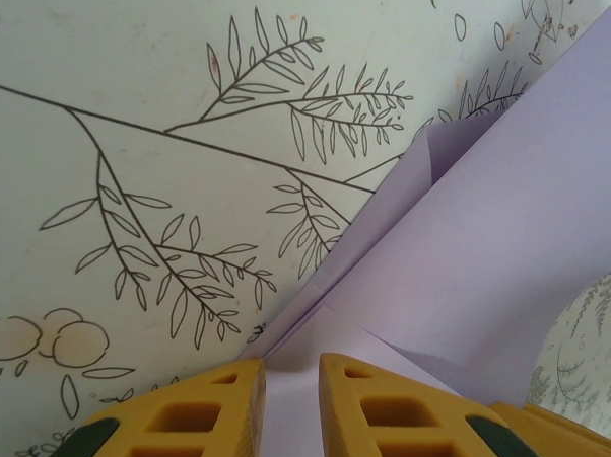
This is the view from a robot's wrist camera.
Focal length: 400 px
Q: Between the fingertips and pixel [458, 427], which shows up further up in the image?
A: The fingertips
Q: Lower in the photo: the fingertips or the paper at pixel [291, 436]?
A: The paper at pixel [291, 436]
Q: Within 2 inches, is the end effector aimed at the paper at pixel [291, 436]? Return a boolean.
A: True
